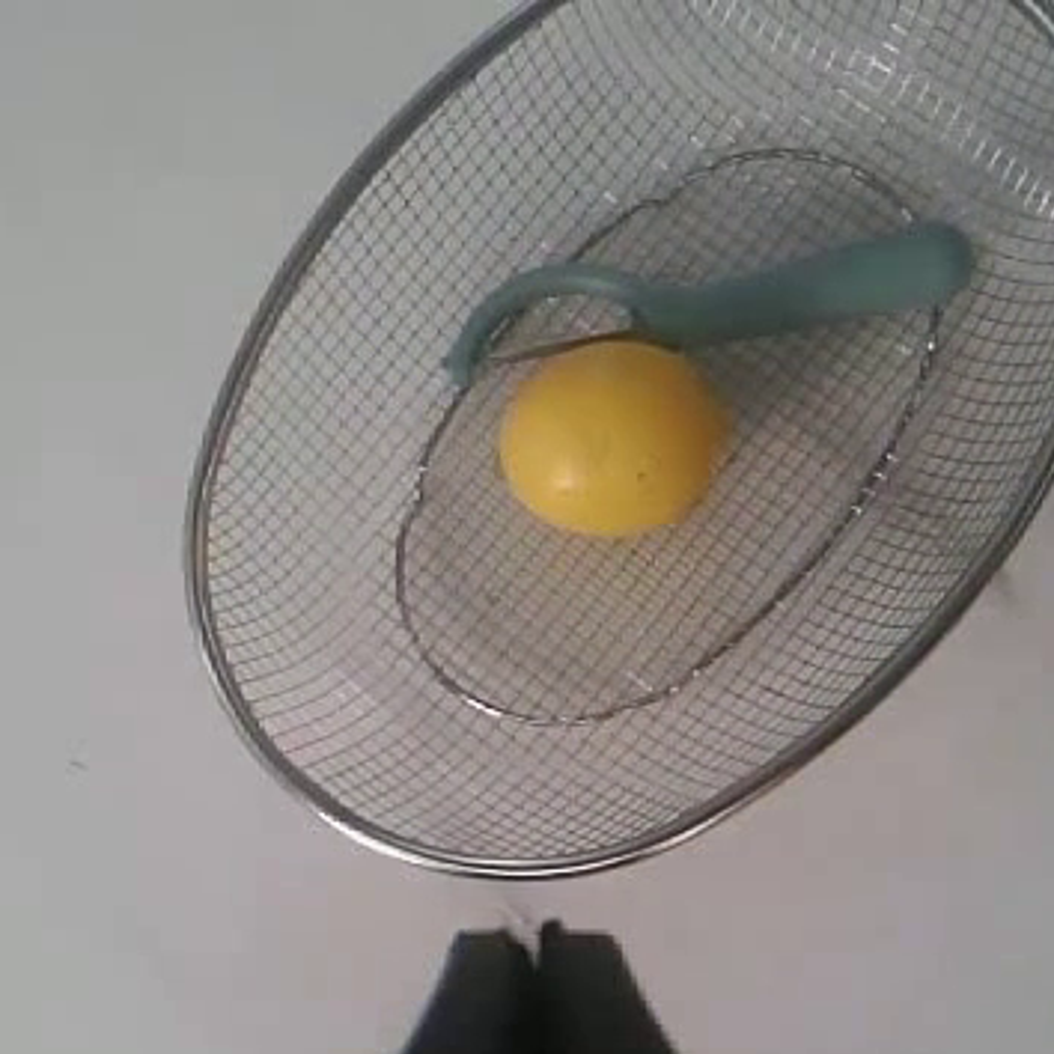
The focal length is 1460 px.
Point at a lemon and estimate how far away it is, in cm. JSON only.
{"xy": [611, 436], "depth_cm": 40.3}
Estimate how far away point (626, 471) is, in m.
0.406
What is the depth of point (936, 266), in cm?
43.3
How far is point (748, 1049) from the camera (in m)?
0.426
